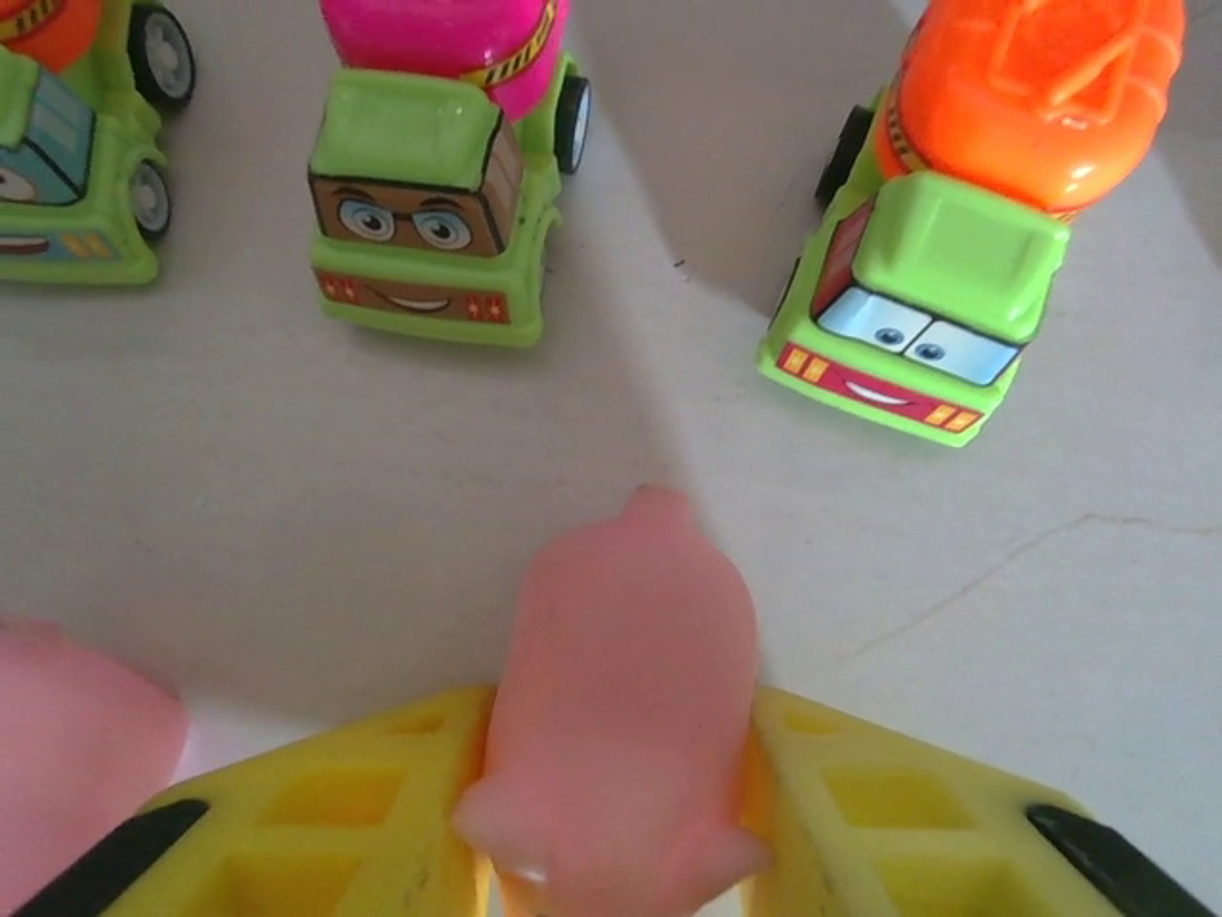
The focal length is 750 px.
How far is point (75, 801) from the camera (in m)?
0.07
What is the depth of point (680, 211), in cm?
10.9
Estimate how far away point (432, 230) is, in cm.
8.4
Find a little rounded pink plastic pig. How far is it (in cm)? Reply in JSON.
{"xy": [90, 734], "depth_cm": 7.7}
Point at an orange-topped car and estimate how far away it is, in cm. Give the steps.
Location: (1033, 100)
Edges: (903, 59), (1162, 118)
Size in pixels = sqrt((1162 - 903)**2 + (118 - 59)**2) = 266 px
True size ~ 2.6 cm
Depth = focal length * true size / size in pixels = 750 * 2.6 / 266 = 7.3 cm
